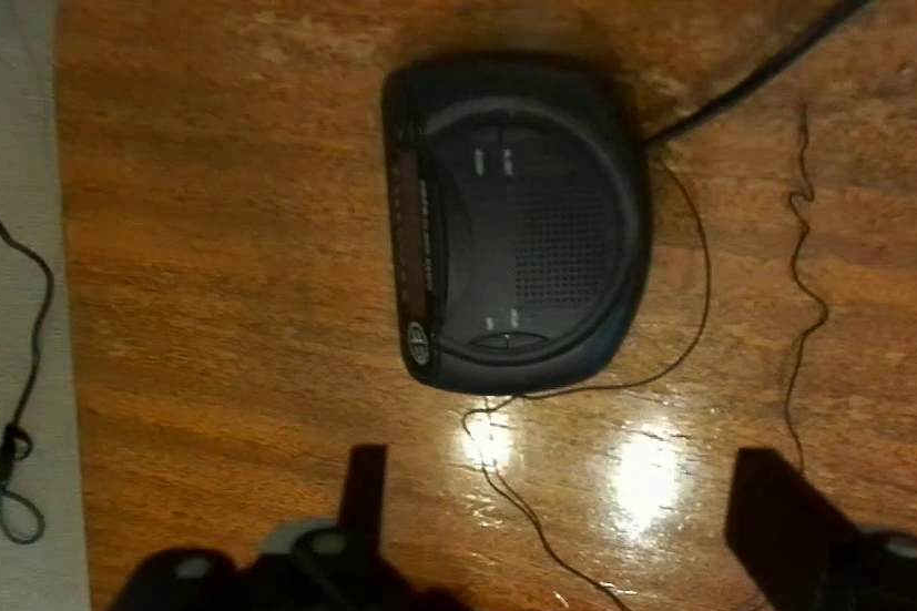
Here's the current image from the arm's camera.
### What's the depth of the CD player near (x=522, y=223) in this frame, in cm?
30.9 cm.

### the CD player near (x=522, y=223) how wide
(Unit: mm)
100 mm.

